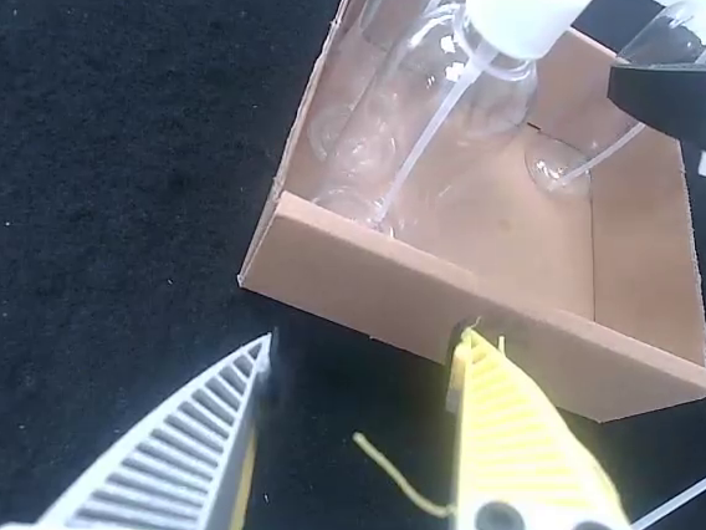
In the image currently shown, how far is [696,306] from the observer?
0.678 ft

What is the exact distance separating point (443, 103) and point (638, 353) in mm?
98

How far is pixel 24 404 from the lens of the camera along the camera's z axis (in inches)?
6.00

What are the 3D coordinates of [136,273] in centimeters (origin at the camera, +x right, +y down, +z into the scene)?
(-7.0, 0.3, 18.0)

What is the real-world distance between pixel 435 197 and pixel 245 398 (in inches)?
6.47

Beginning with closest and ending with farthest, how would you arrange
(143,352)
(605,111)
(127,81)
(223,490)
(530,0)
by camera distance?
(223,490) < (530,0) < (143,352) < (127,81) < (605,111)

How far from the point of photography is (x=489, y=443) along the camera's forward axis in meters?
0.10

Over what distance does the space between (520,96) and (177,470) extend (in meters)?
0.12

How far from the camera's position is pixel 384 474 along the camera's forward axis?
0.601 ft

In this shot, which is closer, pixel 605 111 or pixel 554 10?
pixel 554 10

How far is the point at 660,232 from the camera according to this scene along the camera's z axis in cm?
23.9

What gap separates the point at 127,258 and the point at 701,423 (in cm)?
24.1

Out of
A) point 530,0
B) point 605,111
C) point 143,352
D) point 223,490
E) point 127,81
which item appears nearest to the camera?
point 223,490

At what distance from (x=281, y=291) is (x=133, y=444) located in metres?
0.10

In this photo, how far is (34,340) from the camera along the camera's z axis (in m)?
0.16

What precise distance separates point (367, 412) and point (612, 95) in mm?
162

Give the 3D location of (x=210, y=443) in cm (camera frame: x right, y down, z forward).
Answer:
(-2.3, 2.9, 9.0)

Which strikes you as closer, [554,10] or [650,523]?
[554,10]

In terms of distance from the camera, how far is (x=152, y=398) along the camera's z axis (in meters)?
0.17

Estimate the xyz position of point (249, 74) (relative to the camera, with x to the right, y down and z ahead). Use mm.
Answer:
(-43, -79, 234)

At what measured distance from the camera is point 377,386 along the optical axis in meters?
0.20

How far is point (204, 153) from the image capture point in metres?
0.21

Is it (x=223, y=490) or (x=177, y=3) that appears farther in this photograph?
(x=177, y=3)
